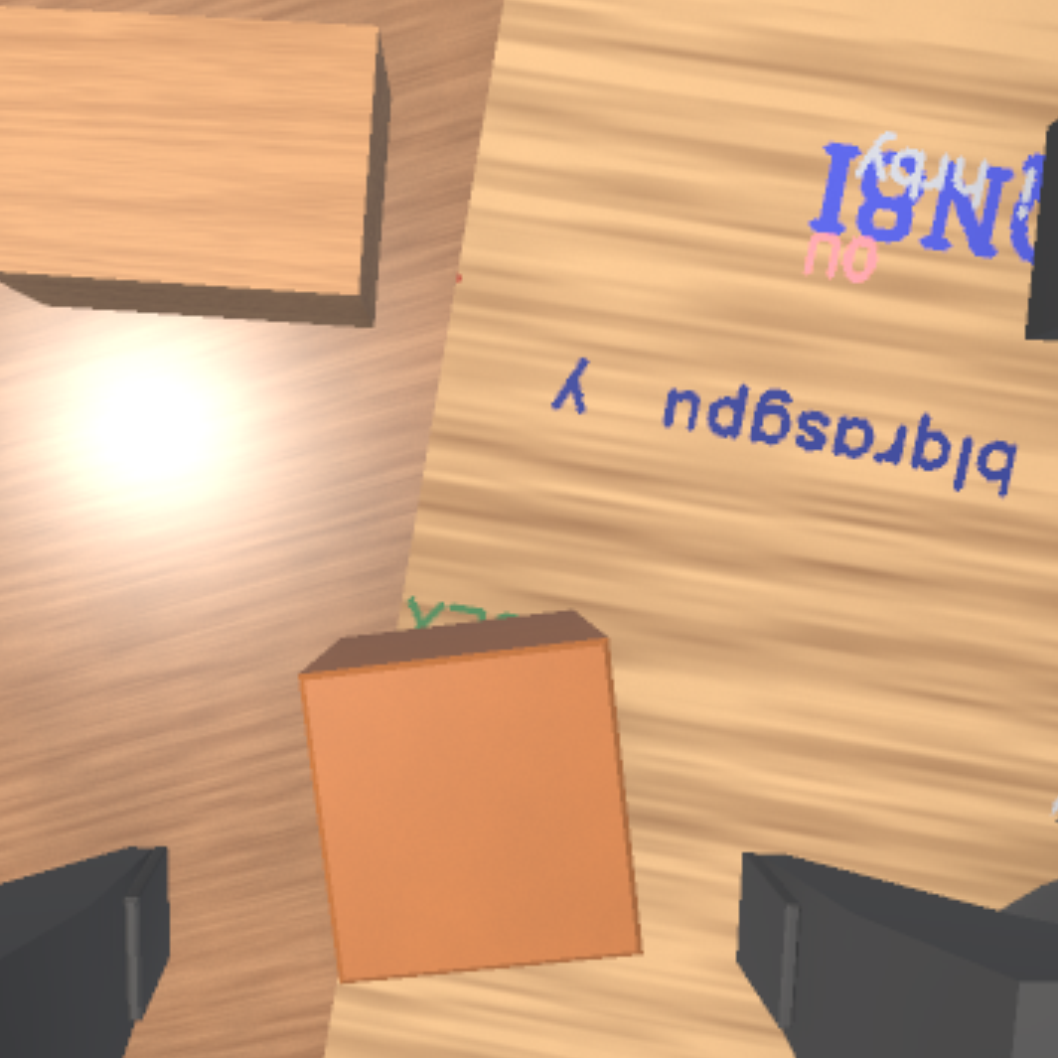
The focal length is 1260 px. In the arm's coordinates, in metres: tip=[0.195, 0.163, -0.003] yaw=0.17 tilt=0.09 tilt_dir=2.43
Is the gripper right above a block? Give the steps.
Block: at (472, 797)
Spot straight below the gripper: (456, 827)
Offset right in the picture ≈ 0.002 m
Offset up in the picture ≈ 0.006 m
Picture right, in the arm's axes = (cos(yaw), sin(yaw)) = (cos(0.17), sin(0.17)) = (0.986, 0.169)
Picture up, in the arm's axes = (-sin(yaw), cos(yaw)) = (-0.169, 0.986)
Move = offset right × picture right + offset up × picture up = 0.002 × (0.986, 0.169) + 0.006 × (-0.169, 0.986) = (0.001, 0.006) m
Goal = tip + move = (0.195, 0.163) + (0.001, 0.006) = (0.196, 0.169) m
Length of the move = √(0.001² + 0.006²) = 0.006 m
Lined up (within 0.02 m)? 0.006 < 0.02, so yes
